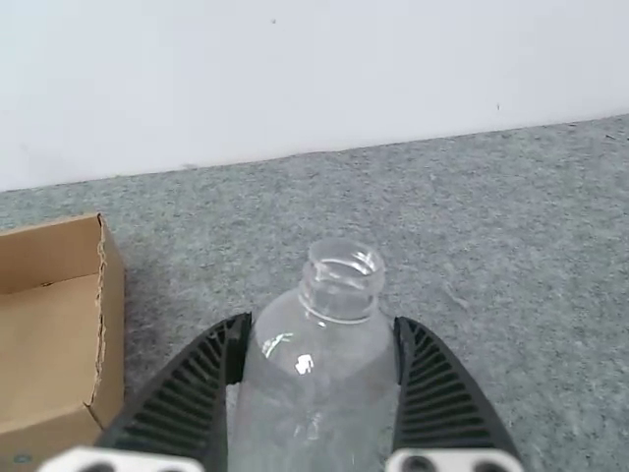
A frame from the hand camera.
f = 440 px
depth separation the surface at (539, 405) to the surface at (229, 100) (cm)	16.7
the surface at (224, 221) observed depth (cm)	39.5
the surface at (224, 221)–the surface at (539, 405) distance (cm)	27.7
farther-by the surface at (116, 211) vs the surface at (56, 228) (cm)	10.1
depth at the surface at (445, 132) (cm)	50.1
range to the surface at (527, 290) (cm)	32.9
3D dist the surface at (229, 100) to the surface at (116, 211) (cm)	14.9
